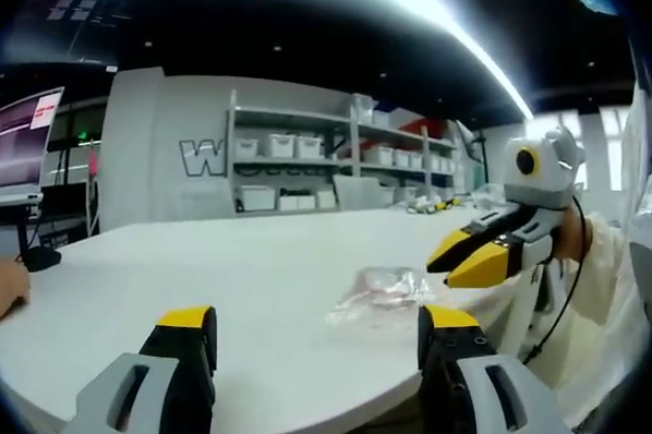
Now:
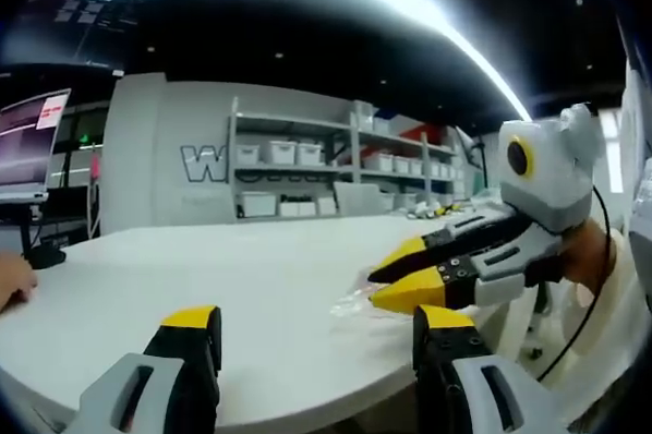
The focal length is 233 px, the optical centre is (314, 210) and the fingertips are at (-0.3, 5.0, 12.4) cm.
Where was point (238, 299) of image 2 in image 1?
[234, 298]
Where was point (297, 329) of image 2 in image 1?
[293, 336]
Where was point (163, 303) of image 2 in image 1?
[158, 303]
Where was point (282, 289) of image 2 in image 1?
[279, 290]
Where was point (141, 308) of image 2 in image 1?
[135, 309]
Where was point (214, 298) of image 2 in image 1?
[210, 298]
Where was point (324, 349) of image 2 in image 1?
[322, 357]
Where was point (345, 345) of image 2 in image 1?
[344, 352]
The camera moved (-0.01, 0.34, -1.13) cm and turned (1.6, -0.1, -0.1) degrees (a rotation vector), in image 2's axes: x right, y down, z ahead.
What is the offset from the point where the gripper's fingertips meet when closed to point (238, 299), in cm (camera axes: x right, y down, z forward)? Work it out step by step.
Match in image 1: (234, 298)
Lens distortion: small
Corrected for the turn = (234, 298) rotated by (-1.6, 0.1, 0.1) degrees = (233, 305)
Shift in y = 305 - 299 = 6 px, too small to triangulate
Depth ≈ 22.0 cm
Right of the camera ≈ -8.0 cm
Down from the camera ≈ 9.2 cm
Offset = (right, down, depth) - fingertips = (-8.0, 9.2, 22.0) - (-0.3, 5.0, 12.4) = (-7.7, 4.2, 9.6) cm
Between the fingers? no
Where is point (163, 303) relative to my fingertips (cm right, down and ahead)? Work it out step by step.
Match in image 1: (158, 303)
Lens distortion: too large to triangulate
Depth ≈ 18.4 cm
Right of the camera ≈ -15.3 cm
Down from the camera ≈ 9.4 cm
Offset = (right, down, depth) - fingertips = (-15.3, 9.4, 18.4) - (-0.3, 5.0, 12.4) = (-15.0, 4.4, 6.0) cm
Between the fingers? no
